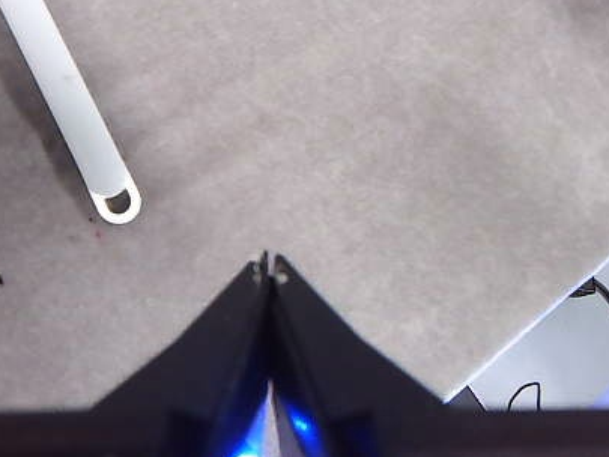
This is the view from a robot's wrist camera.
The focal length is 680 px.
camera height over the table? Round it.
It's 12 in up.
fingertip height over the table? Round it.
I'd estimate 7 in.
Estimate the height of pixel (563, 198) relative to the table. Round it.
Its height is 0 in.
